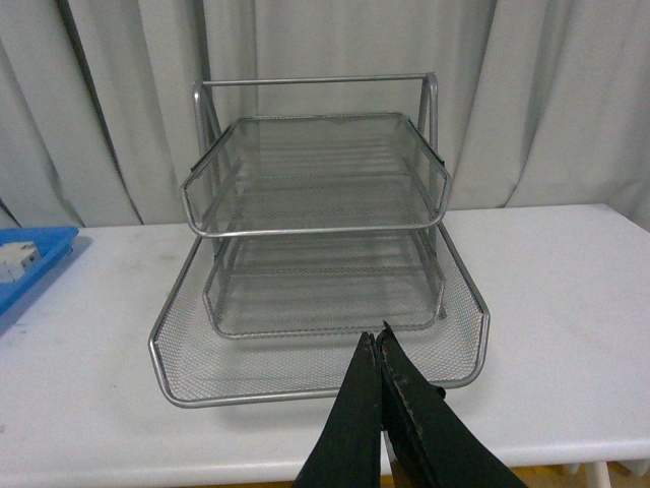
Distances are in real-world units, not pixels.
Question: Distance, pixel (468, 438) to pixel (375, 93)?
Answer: approx 24.7 inches

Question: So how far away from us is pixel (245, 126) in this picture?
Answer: 25.2 inches or so.

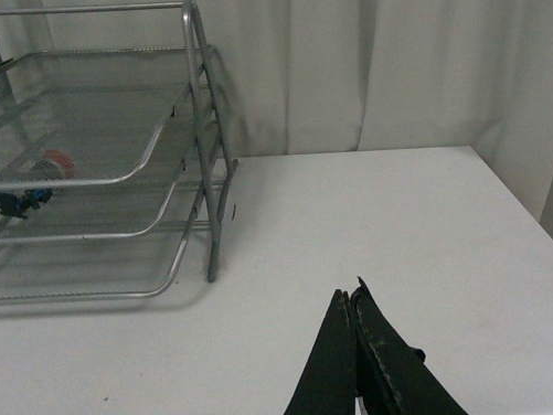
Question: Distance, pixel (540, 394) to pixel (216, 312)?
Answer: approx 11.5 inches

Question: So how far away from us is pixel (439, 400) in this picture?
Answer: 2.6 inches or so.

